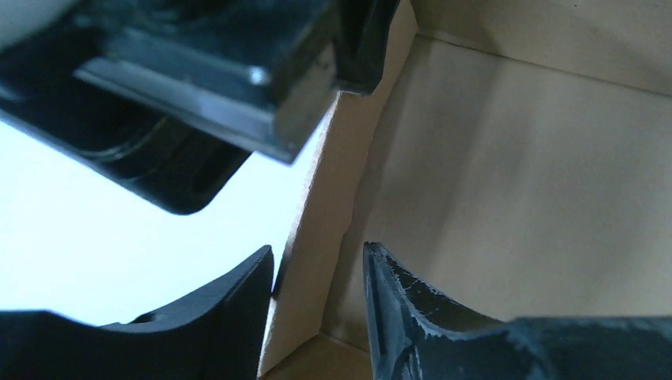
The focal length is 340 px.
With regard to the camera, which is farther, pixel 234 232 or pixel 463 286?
pixel 234 232

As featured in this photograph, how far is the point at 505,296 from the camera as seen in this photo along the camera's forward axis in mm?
198

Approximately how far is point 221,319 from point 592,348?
7.2 centimetres

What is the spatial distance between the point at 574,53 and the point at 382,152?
117 mm

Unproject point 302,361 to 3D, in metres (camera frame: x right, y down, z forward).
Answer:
(-0.020, 0.088, 0.176)

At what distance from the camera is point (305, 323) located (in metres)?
0.18

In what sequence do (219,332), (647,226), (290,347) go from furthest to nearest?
(647,226)
(290,347)
(219,332)

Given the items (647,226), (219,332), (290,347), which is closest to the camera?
(219,332)

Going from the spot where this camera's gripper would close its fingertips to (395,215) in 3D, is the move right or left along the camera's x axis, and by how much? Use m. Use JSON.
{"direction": "right", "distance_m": 0.041}

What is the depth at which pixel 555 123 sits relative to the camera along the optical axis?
0.20 metres

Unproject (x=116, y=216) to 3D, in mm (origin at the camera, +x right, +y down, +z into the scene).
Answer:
(-164, 17, 246)

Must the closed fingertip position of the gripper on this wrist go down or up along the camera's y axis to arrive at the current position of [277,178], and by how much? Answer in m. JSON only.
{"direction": "up", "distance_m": 0.034}

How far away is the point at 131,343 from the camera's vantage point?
0.04 metres

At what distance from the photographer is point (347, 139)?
0.17 m

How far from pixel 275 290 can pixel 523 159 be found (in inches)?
6.25

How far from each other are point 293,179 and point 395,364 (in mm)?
146

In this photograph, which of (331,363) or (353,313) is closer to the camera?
(331,363)

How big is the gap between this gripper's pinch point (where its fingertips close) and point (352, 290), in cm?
6.8

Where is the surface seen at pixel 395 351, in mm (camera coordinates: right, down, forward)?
(15, 43, 92)

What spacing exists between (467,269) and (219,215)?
0.16m

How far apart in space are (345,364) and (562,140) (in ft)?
0.59

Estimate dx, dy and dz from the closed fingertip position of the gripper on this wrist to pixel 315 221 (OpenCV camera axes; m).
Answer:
(-0.005, -0.011, 0.014)

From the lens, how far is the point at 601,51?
178 mm

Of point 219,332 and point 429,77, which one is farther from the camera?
point 429,77

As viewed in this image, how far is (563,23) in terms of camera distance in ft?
0.55

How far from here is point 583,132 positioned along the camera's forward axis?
0.20 meters

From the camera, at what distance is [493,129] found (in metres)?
0.20
